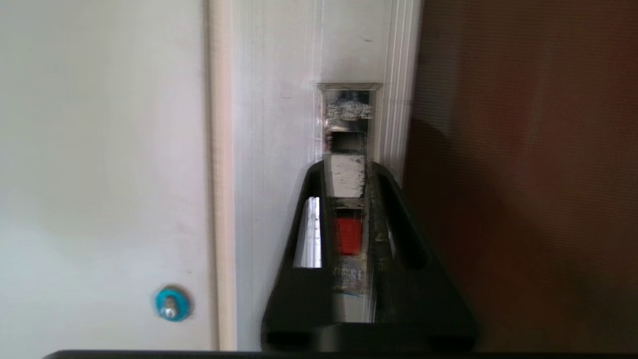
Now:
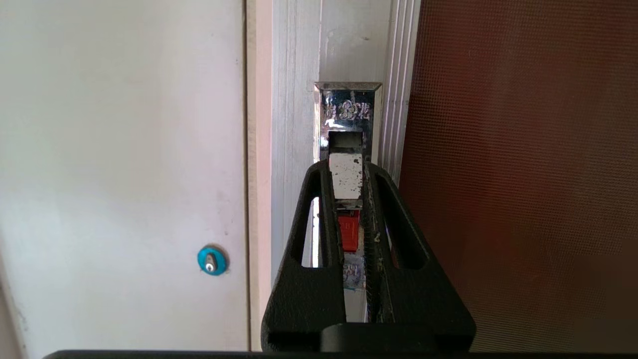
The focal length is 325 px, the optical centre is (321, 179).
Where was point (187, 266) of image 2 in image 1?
[143, 312]
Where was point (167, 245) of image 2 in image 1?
[117, 287]
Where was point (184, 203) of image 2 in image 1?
[138, 237]
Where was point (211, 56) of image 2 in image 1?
[168, 64]
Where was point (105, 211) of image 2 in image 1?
[41, 248]
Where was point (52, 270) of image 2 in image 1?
out of view
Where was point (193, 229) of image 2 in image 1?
[149, 267]
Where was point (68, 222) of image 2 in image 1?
out of view
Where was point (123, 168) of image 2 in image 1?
[63, 196]
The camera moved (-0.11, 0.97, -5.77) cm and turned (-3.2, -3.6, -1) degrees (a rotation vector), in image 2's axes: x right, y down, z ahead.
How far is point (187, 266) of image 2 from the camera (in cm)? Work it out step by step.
Same point in image 1: (143, 312)
Lens distortion: small
Corrected for the turn = (143, 312) rotated by (3.2, 3.6, 1) degrees = (170, 285)
Disparity in y = 285 - 266 = 19 px
Pixels from centre = 285 - 179 = 106 px
Depth = (focal length * move down - pixels from centre * move ahead) / disparity = (325 * 0.97 - 106 * (-5.77)) / 19 = (315.25 - (-611.62)) / 19 = 926.87 / 19 = 48.8 cm
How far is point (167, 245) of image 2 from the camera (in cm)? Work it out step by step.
Same point in image 1: (117, 287)
Lens distortion: small
Corrected for the turn = (117, 287) rotated by (3.2, 3.6, 1) degrees = (146, 261)
Disparity in x = 146 - 167 = -21 px
Pixels from centre = 146 - 321 = -175 px
Depth = (focal length * move right - pixels from centre * move ahead) / disparity = (325 * (-0.11) - (-175) * (-5.77)) / (-21) = (-35.75 - 1009.75) / (-21) = -1045.5 / (-21) = 49.8 cm
